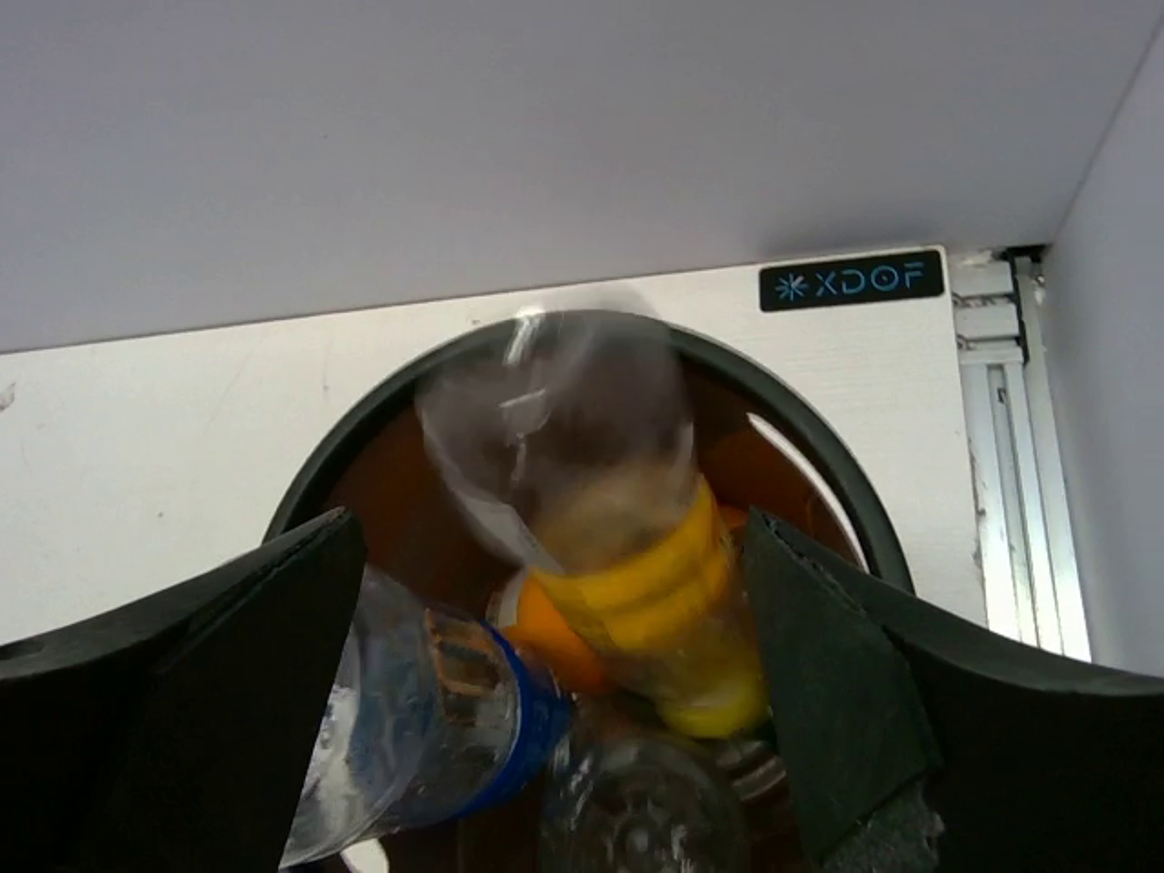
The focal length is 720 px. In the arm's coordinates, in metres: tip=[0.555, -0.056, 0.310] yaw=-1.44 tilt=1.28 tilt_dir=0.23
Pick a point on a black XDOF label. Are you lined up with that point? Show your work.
Black XDOF label: pixel (850, 282)
Where the gripper would land if it went straight down: (733, 657)
Error right in the image ~ 0.091 m
Error up in the image ~ 0.226 m
Image right, in the arm's axes = (cos(yaw), sin(yaw)) = (cos(-1.44), sin(-1.44)) = (0.130, -0.991)
Image up, in the arm's axes = (-sin(yaw), cos(yaw)) = (0.991, 0.130)
Move = error right * image right + error up * image up = 0.091 * (0.130, -0.991) + 0.226 * (0.991, 0.130) = (0.236, -0.061) m
New position = tip + move = (0.555, -0.056) + (0.236, -0.061) = (0.791, -0.117) m
Length of the move = sqrt(0.236**2 + (-0.061)**2) = 0.244 m
Lined up (within 0.02 m)? 0.244 >= 0.02, so no
